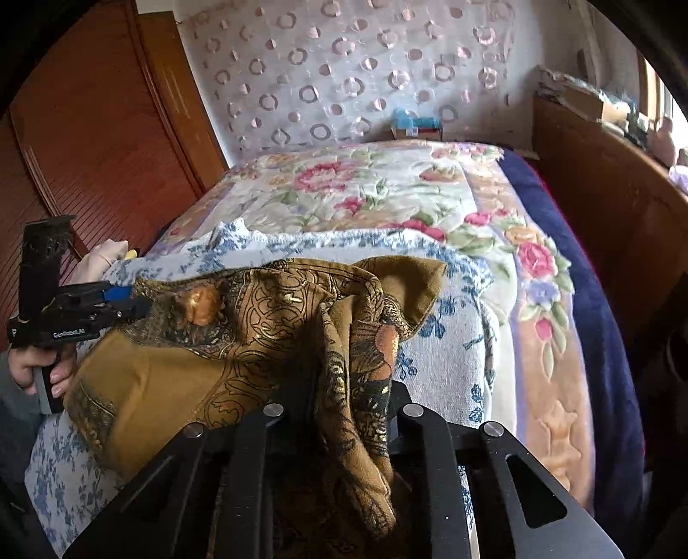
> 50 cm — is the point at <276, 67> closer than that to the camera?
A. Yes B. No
B.
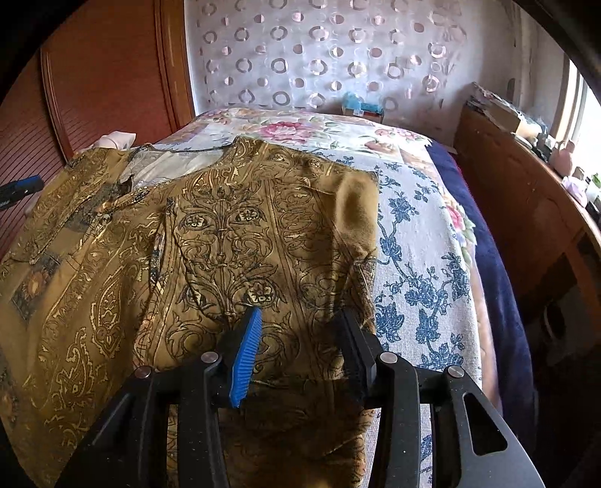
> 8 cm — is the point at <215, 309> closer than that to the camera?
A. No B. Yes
A.
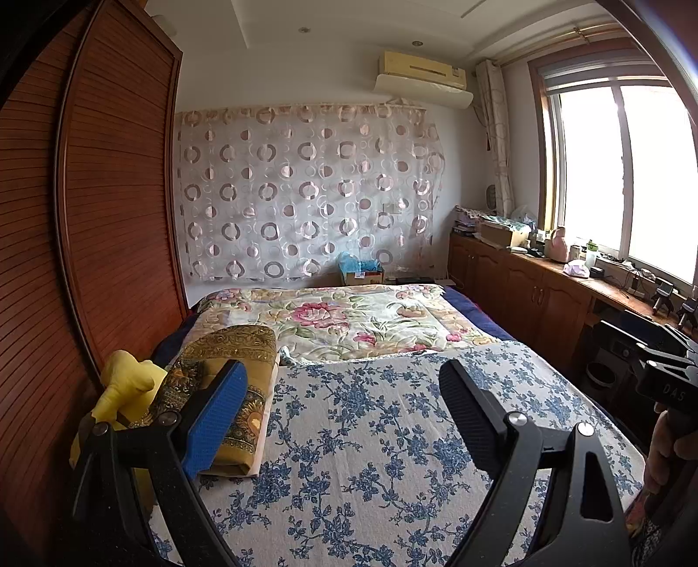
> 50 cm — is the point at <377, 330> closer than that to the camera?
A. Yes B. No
B.
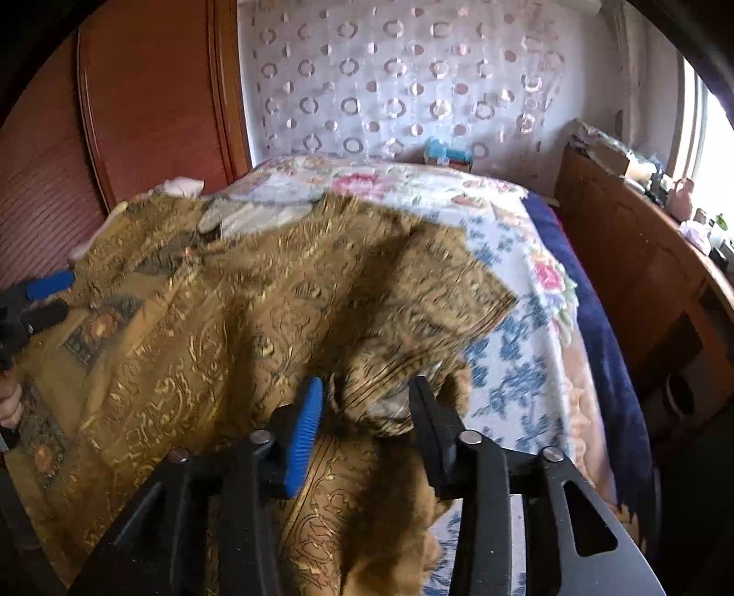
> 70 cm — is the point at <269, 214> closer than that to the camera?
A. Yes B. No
A.
